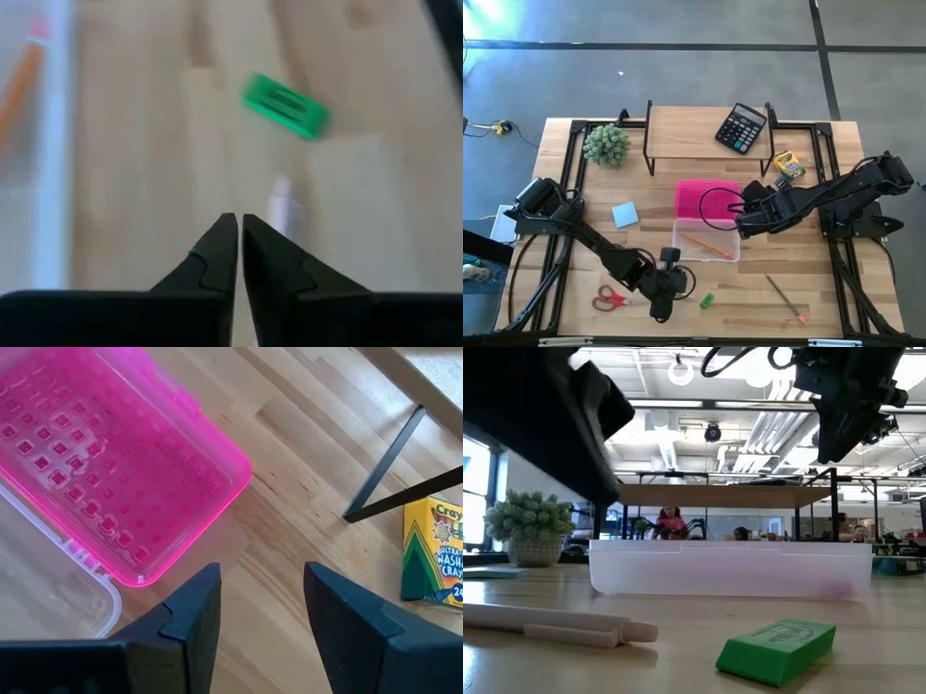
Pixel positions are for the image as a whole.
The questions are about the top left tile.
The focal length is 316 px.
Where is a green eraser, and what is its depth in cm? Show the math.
Pixel: (284, 105)
Edges: (245, 86), (325, 127)
Apparent span = √((325 − 245)² + (127 − 86)²) = 90 px
True span ≈ 4.7 cm
Depth = focal length × true span ÷ apparent span = 316 × 4.7 ÷ 90 = 16.5 cm
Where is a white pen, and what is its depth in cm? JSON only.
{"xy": [280, 203], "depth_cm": 15.5}
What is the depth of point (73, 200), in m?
0.162
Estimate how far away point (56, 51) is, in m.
0.186
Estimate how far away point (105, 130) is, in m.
0.170
